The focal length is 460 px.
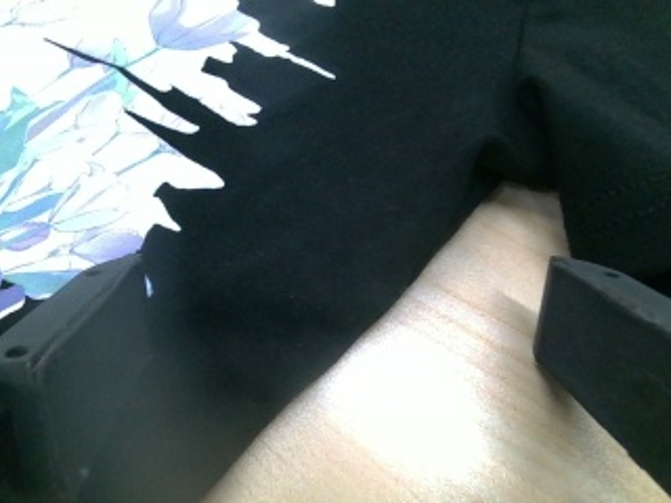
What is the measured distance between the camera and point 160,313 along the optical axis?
9.8 centimetres

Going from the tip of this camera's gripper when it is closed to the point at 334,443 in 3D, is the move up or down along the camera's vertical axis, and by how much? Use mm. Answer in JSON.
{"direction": "down", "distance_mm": 32}

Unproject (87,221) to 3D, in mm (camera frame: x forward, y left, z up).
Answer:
(109, 62, 8)

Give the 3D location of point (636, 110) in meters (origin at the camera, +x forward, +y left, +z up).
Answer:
(0.117, -0.074, 0.035)

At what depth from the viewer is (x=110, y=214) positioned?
0.111 meters

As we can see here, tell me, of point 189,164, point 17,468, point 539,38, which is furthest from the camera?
point 539,38

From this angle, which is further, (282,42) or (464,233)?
(282,42)

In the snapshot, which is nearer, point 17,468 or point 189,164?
point 17,468

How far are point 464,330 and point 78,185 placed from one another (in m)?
0.103

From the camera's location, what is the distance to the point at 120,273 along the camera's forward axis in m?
0.076

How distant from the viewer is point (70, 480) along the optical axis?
0.060 meters

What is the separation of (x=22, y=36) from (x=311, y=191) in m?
0.114

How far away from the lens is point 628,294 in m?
0.072

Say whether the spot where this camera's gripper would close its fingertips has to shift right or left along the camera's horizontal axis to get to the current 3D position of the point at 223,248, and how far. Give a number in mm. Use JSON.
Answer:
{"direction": "left", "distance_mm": 27}

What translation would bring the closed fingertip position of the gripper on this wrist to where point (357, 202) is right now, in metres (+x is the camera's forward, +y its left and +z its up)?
(0.003, -0.005, 0.019)

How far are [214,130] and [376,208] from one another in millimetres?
51

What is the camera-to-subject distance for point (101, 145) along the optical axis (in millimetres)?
121

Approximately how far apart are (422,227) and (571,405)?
4.9cm

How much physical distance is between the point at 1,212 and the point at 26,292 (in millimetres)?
26

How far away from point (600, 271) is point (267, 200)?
73mm

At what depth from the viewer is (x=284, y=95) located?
0.134 m

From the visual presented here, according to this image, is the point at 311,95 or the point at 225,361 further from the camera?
the point at 311,95

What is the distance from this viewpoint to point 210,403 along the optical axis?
90 millimetres

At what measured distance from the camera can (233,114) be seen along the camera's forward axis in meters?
0.129

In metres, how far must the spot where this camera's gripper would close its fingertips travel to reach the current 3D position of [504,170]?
0.049

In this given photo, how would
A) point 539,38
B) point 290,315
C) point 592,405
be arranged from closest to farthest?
point 592,405
point 290,315
point 539,38

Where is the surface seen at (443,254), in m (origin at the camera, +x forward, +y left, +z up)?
(0.113, -0.026, -0.001)
